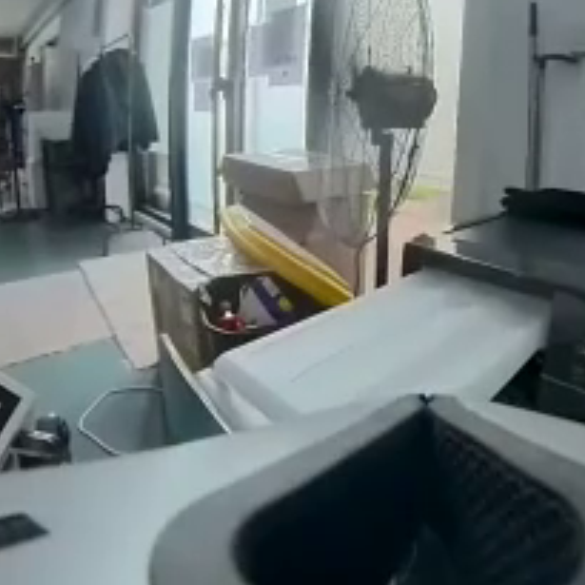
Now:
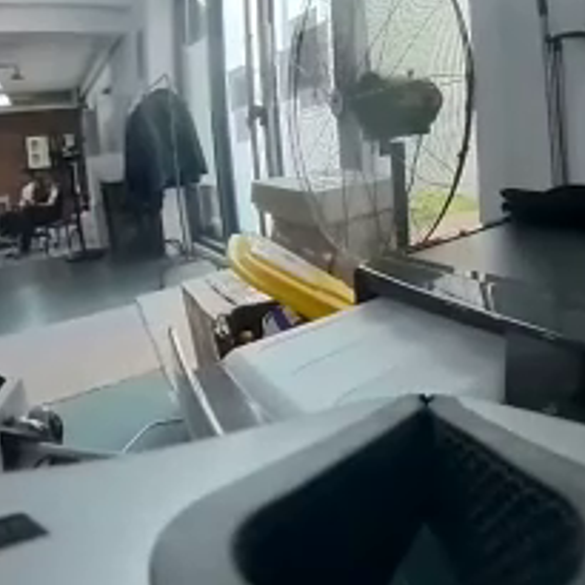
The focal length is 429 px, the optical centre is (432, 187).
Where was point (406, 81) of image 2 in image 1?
[402, 76]
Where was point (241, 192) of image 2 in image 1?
[195, 164]
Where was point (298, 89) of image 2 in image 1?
[268, 66]
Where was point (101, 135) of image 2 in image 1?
[45, 90]
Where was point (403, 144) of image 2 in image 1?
[394, 135]
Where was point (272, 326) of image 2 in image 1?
[255, 302]
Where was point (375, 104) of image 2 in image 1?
[375, 96]
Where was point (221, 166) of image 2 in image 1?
[174, 135]
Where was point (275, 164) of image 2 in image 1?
[235, 138]
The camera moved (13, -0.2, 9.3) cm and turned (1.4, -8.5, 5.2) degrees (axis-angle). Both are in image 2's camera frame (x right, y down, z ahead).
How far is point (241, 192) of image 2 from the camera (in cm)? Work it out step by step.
Same point in image 1: (195, 164)
Lens distortion: too large to triangulate
Depth by eye ≈ 321.1 cm
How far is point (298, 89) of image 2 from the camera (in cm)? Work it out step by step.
Same point in image 1: (268, 66)
Lens distortion: too large to triangulate
Depth by eye ≈ 242.5 cm
